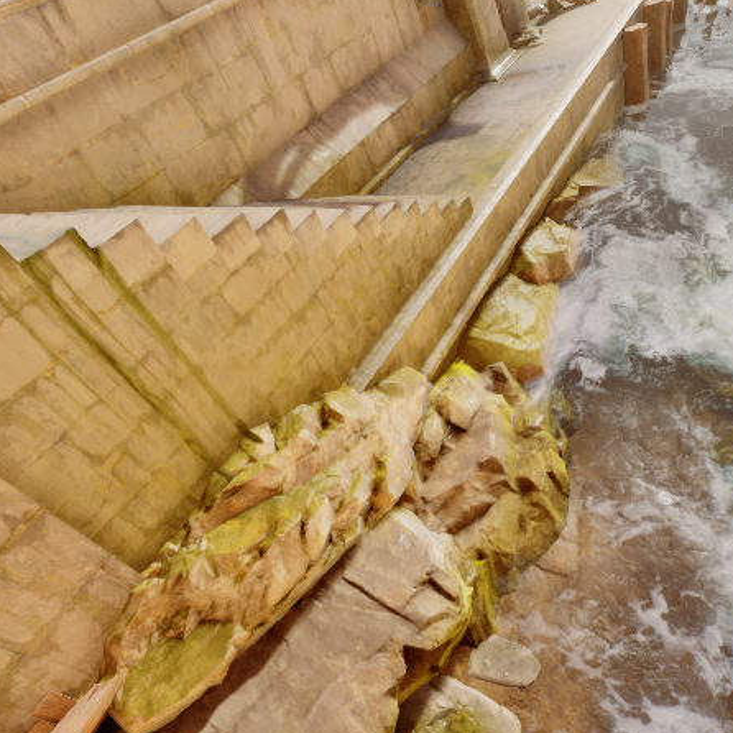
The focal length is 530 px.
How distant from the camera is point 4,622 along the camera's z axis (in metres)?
3.33

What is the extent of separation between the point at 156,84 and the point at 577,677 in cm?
729

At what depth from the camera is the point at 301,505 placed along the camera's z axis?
14.4ft

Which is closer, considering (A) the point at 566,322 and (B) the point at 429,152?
(A) the point at 566,322

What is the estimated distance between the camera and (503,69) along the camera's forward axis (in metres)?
10.3

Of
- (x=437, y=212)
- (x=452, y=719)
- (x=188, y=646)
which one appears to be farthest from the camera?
(x=437, y=212)

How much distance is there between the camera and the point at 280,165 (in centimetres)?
742

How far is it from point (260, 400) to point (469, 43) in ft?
30.0

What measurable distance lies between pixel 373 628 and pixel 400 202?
423 cm

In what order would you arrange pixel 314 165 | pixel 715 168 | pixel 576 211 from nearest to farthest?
pixel 314 165
pixel 576 211
pixel 715 168

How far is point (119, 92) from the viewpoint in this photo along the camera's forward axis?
577 centimetres

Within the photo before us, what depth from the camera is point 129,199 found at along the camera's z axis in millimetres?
6075

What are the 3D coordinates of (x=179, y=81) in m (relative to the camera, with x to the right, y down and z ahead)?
(-2.17, -3.37, 6.24)

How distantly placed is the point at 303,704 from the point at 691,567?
3.48 metres

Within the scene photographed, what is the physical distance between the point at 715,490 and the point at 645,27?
31.2 ft

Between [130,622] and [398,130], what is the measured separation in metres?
7.90

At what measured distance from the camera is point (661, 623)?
4.41 m

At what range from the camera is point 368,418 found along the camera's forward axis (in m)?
5.07

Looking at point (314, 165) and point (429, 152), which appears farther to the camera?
point (429, 152)

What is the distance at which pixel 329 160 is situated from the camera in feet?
25.6

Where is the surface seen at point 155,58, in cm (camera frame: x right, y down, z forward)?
(-235, -348, 598)

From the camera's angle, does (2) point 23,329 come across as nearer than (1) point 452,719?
Yes

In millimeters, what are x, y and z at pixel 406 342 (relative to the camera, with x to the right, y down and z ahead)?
(468, -276, 5824)
